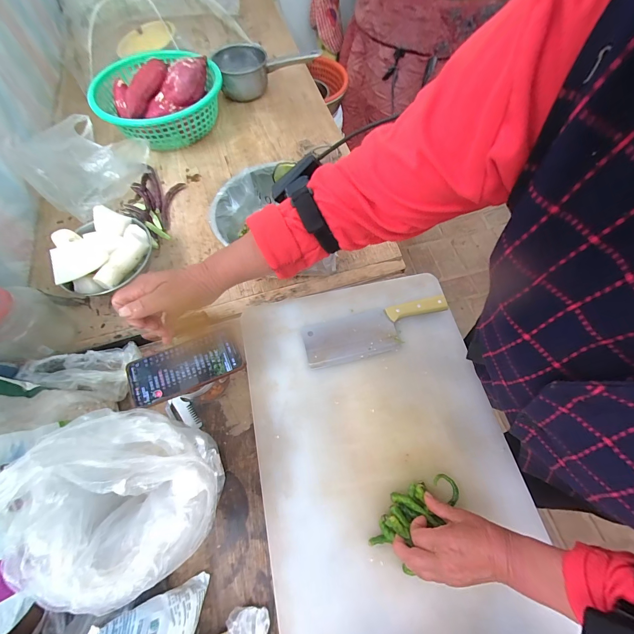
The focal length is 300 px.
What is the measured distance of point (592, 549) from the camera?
0.30 m

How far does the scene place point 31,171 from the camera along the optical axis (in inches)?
25.85

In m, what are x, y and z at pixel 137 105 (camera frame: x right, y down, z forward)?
(-0.509, -0.598, 0.846)

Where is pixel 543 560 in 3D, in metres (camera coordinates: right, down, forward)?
(0.247, 0.265, 0.326)

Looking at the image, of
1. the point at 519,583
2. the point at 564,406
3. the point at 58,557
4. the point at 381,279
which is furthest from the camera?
the point at 381,279

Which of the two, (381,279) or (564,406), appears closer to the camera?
(564,406)

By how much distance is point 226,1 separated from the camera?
1372 mm

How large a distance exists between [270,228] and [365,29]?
1547 millimetres

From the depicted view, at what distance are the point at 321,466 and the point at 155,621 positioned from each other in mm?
259

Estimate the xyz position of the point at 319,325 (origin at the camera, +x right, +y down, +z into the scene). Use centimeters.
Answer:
(0.4, 1.7, 56.6)

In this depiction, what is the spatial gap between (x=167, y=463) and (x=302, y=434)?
214mm

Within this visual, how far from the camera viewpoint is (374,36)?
1.30m

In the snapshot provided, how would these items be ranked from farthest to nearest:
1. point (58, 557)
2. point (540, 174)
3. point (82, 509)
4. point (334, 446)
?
point (334, 446) → point (82, 509) → point (58, 557) → point (540, 174)

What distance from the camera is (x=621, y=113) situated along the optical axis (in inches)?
5.71

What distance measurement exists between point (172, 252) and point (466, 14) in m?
1.41

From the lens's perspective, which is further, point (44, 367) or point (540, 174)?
point (44, 367)

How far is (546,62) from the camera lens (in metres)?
0.15

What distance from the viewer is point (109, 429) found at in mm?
331

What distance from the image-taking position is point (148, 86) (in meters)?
0.82

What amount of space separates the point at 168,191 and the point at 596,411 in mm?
882

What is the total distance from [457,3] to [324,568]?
1.74m

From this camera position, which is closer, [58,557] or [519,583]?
[58,557]

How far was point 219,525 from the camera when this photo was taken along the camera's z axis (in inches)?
17.59
